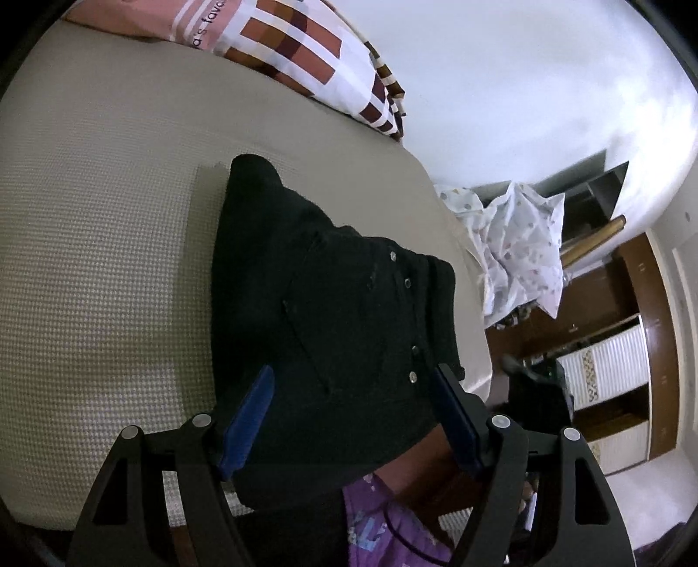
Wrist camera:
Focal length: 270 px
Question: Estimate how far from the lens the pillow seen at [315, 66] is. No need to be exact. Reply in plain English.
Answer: The camera sees the pillow seen at [315, 66] at a depth of 10 inches.

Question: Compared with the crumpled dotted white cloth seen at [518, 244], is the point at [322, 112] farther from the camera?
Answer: no

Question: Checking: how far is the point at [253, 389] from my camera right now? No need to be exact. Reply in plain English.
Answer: Relative to the camera, the point at [253, 389] sits at a depth of 4 inches.

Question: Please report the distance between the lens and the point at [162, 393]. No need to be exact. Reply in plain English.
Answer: The camera sees the point at [162, 393] at a depth of 4 inches.

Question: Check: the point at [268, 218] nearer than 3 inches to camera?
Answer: no

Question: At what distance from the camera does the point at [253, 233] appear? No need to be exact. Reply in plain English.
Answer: The depth at the point at [253, 233] is 6 inches.

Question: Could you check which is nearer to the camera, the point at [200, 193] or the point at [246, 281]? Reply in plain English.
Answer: Looking at the point at [200, 193] and the point at [246, 281], what sits nearer the lens is the point at [246, 281].

